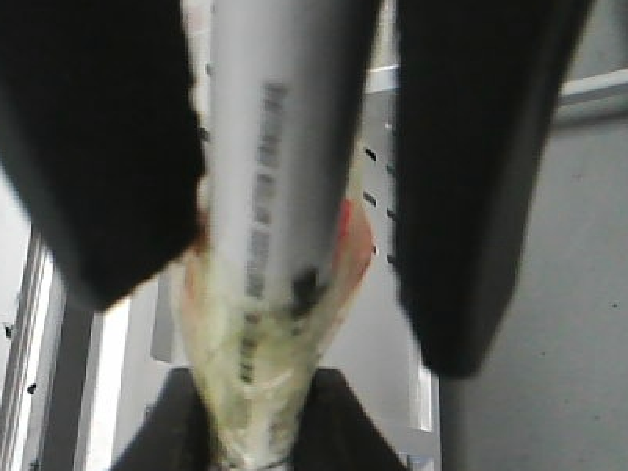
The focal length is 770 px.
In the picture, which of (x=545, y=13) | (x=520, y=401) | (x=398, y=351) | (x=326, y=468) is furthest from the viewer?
(x=520, y=401)

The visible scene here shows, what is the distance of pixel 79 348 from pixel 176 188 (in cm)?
26.9

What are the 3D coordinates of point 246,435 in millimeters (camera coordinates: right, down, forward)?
(-10, 29, 113)

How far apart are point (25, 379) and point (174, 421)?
0.21 m

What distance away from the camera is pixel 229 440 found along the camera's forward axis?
0.11 metres

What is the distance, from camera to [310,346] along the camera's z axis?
0.10m

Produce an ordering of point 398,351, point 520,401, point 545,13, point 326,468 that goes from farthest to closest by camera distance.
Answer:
point 520,401
point 398,351
point 326,468
point 545,13

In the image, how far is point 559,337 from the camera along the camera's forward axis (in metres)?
1.01

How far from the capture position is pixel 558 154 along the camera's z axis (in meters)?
1.09

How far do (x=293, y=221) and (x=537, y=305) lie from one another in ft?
3.27

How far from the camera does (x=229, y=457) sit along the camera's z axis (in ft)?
0.38

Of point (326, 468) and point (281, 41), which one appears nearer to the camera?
point (281, 41)

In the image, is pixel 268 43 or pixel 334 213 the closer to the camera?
pixel 268 43

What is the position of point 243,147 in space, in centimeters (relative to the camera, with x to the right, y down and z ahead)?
(-0.7, -0.9, 7.7)

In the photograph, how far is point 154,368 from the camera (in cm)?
34.6

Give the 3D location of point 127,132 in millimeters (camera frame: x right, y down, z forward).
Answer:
(-15, -8, 59)

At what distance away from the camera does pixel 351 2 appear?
0.215 ft

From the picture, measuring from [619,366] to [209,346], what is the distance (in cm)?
94.8

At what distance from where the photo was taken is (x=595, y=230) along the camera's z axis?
1.03 meters

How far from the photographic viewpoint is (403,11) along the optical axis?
0.05 metres
